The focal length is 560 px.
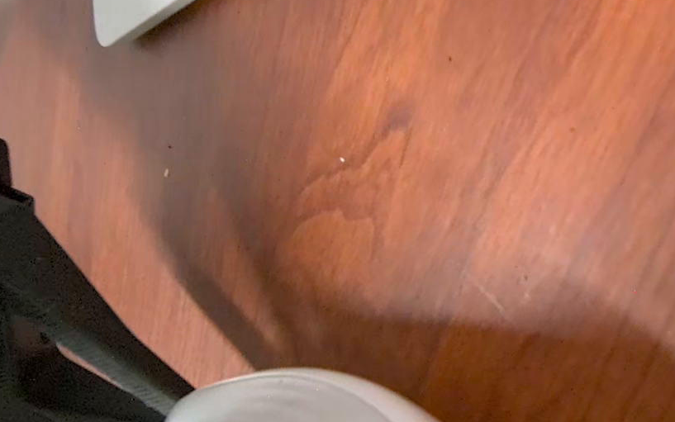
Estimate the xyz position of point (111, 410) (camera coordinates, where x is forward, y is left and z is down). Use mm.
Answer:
(161, 59, 50)

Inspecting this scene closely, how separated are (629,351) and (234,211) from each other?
0.430 feet

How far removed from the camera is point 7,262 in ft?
0.494

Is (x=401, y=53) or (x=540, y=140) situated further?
(x=401, y=53)

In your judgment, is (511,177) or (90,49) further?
(90,49)

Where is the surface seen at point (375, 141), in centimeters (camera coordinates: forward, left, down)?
(13.9, -1.0, -1.6)

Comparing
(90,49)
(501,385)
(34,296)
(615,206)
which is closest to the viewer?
(615,206)

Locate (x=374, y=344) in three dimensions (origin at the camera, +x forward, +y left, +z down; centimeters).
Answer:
(14.3, -1.0, 3.2)

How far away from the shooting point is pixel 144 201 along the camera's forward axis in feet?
0.791

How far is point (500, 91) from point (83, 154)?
232 millimetres

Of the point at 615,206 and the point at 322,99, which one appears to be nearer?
the point at 615,206

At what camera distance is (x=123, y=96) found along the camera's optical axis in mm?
252

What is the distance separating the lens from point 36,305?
0.148 meters

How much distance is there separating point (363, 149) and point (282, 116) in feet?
0.115

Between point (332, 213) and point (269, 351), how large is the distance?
0.051 meters

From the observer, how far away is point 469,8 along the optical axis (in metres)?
0.116

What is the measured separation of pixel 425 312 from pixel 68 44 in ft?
0.803

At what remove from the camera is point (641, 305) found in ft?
0.296

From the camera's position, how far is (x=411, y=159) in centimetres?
13.0

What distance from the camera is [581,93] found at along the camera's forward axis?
0.319 feet

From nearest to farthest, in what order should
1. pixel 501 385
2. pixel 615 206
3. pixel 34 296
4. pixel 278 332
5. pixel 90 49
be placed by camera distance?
pixel 615 206 < pixel 501 385 < pixel 34 296 < pixel 278 332 < pixel 90 49

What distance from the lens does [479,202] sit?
116 mm

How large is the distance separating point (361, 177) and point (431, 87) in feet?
0.099
